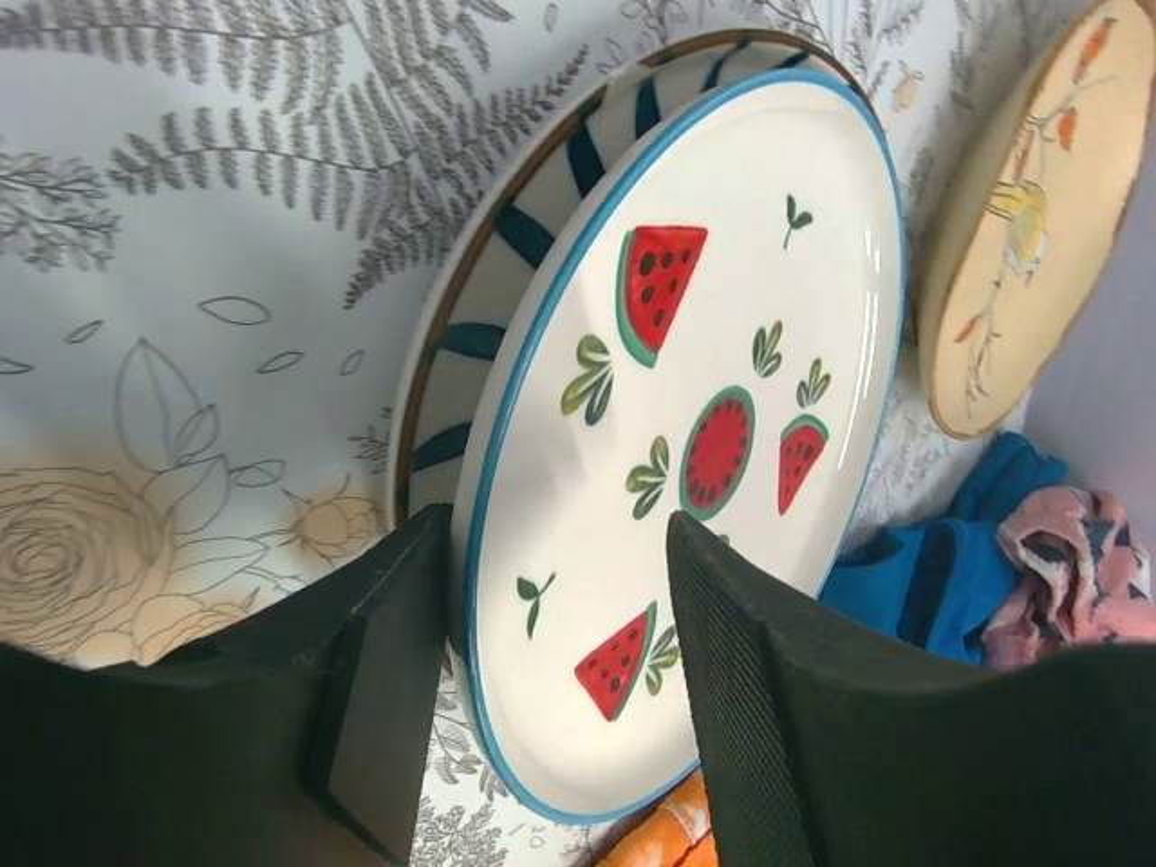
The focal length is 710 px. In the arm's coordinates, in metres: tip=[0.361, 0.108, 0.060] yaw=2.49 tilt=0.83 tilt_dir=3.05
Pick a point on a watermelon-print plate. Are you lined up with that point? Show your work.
Watermelon-print plate: at (696, 360)
Spot straight below the gripper: (526, 506)
Offset right in the image ≈ 0.066 m
Offset up in the image ≈ 0.015 m
Image right, in the arm's axes = (cos(yaw), sin(yaw)) = (cos(2.49), sin(2.49)) = (-0.795, 0.606)
Image up, in the arm's axes = (-sin(yaw), cos(yaw)) = (-0.606, -0.795)
Move = offset right · image right + offset up · image up = 0.066 · (-0.795, 0.606) + 0.015 · (-0.606, -0.795) = (-0.062, 0.028) m
Goal = tip + move = (0.361, 0.108) + (-0.062, 0.028) = (0.299, 0.136) m
Length of the move = √((-0.062)² + 0.028²) = 0.068 m
Lined up (within 0.02 m)? 0.068 ≥ 0.02, so no
